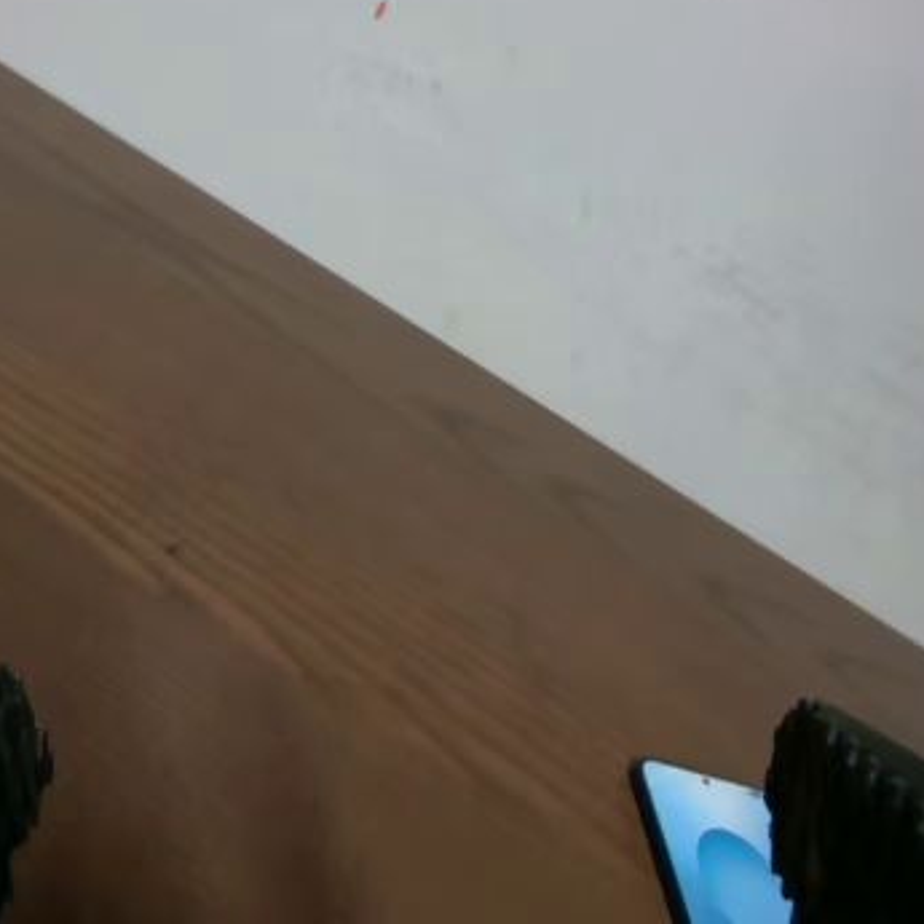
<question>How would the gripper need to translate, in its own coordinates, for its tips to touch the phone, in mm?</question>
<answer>right by 123 millimeters, down by 222 millimeters, forward by 182 millimeters</answer>
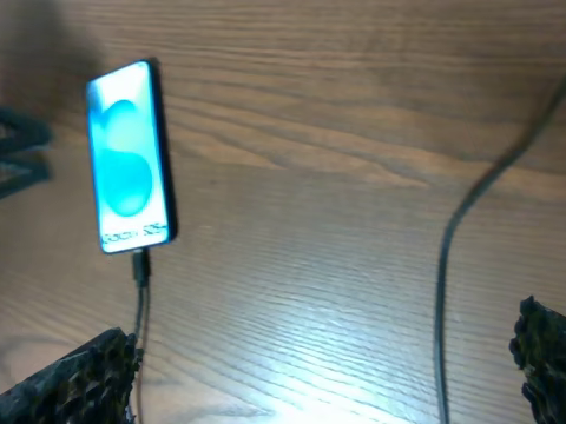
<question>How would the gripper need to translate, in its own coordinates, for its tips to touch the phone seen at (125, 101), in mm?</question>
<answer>left by 155 millimeters, up by 21 millimeters, forward by 254 millimeters</answer>
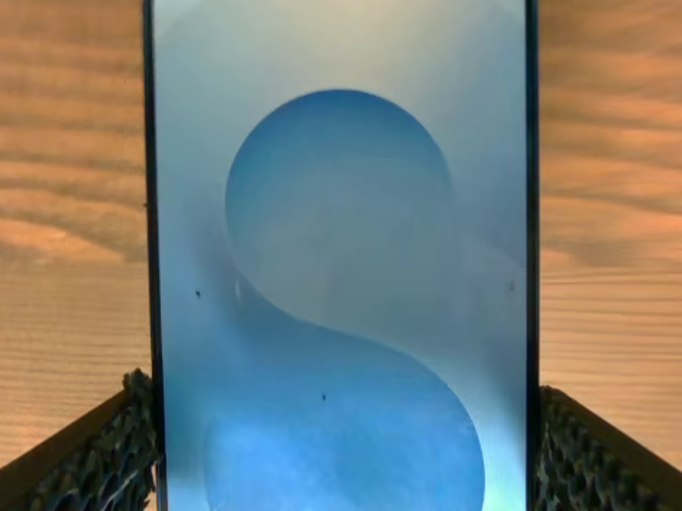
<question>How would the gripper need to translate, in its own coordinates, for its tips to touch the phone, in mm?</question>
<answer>left by 0 millimeters, up by 60 millimeters, forward by 12 millimeters</answer>
